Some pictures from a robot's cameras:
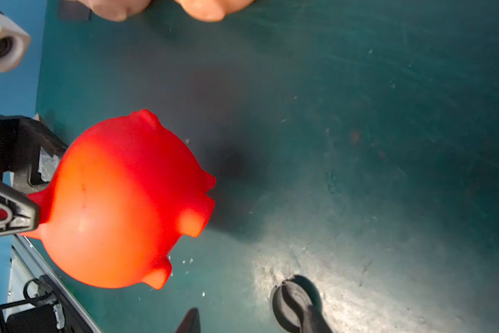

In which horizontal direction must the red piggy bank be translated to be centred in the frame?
right
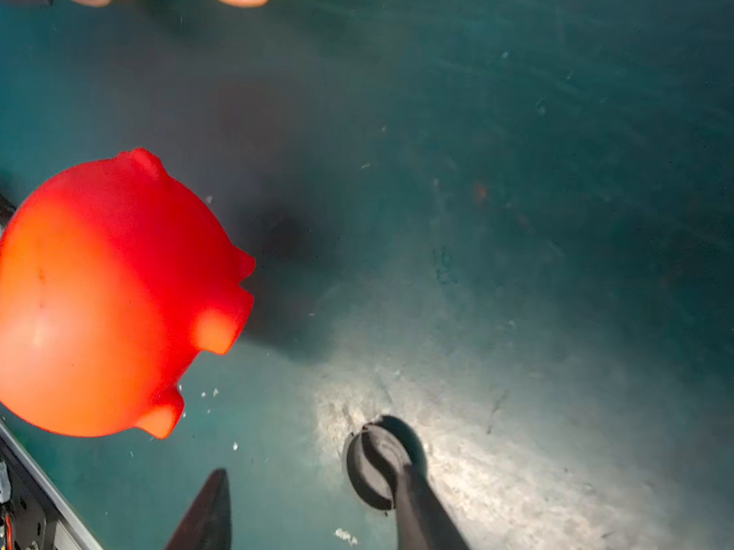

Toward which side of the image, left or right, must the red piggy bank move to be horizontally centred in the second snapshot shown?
right
